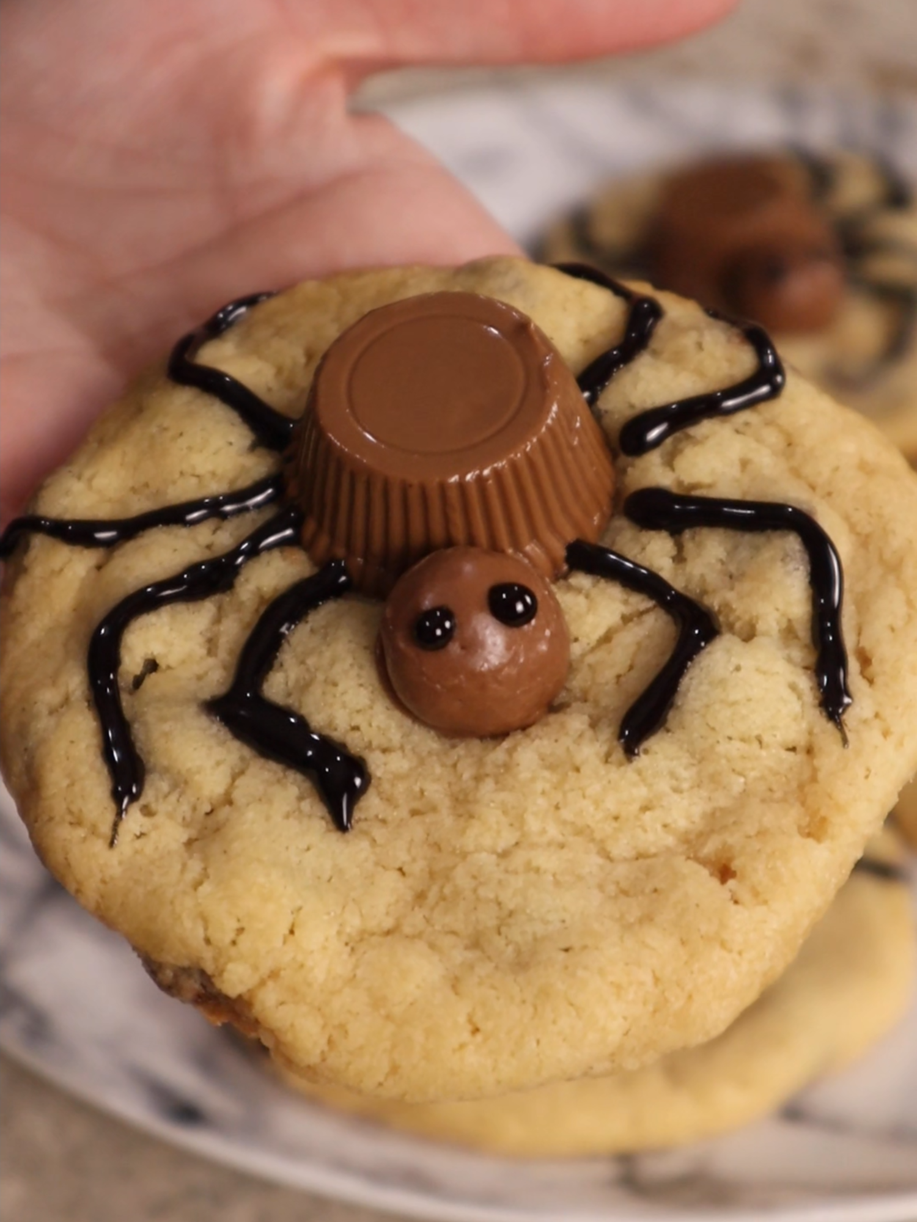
Quick check: width of the peanut butter cup at pixel [445, 441]? Measure in mm. A rough figure will do. Answer: About 30 millimetres
Length of the straight line joining the peanut butter cup at pixel [445, 441] and the black icing leg at pixel [142, 605]? Measure in mm. A rough figure will do. Answer: About 34 millimetres
Say the depth of the black icing leg at pixel [142, 605]. Measure in mm. A rough figure will do. Answer: About 179 millimetres
How long does the black icing leg at pixel [142, 605] measure from end to end? Measure in mm. A rough figure will do. Answer: About 37 millimetres
